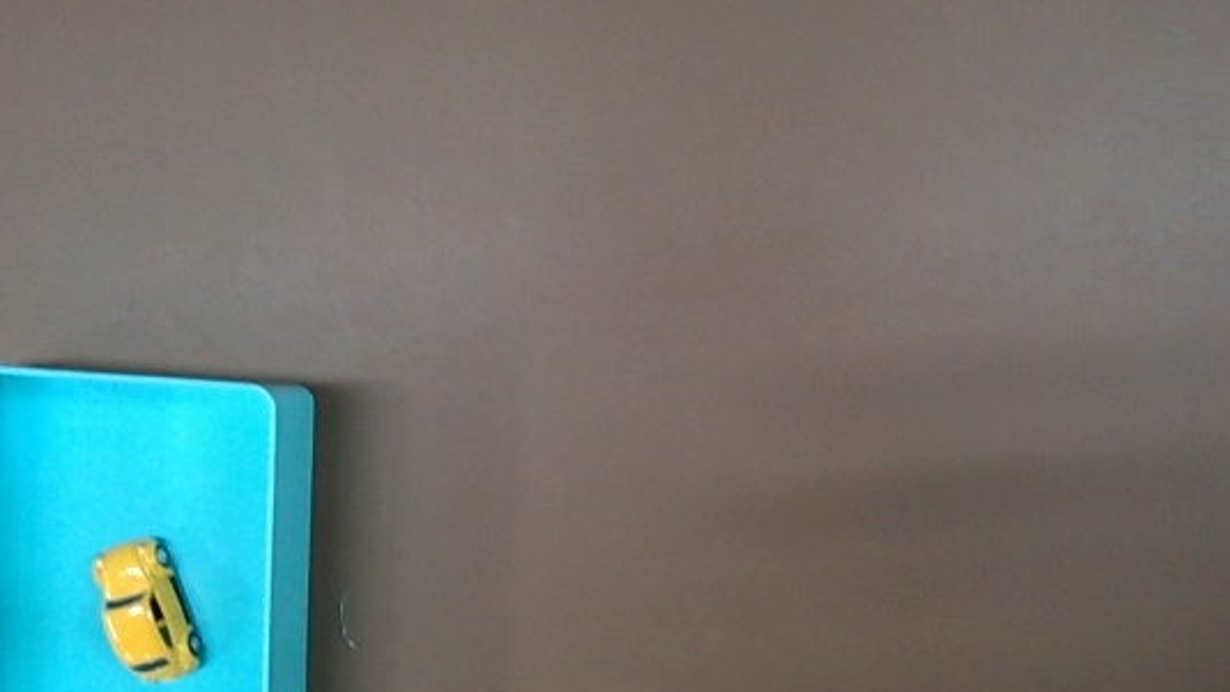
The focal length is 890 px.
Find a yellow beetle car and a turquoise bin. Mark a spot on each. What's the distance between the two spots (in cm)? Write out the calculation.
Yellow beetle car: pixel (145, 614), depth: about 62.1 cm
Turquoise bin: pixel (37, 470), depth: about 64.1 cm
Difference in the image plane: about 13.5 cm
Depth difference = 64.1 - 62.1 = 2.0 cm
Straight-line distance = sqrt(difference in the image plane^2 + depth difference^2) = sqrt(13.5^2 + 2.0^2) = 13.6 cm
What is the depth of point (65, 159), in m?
0.618
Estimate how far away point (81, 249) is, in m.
0.626
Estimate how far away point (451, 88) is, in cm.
62.4
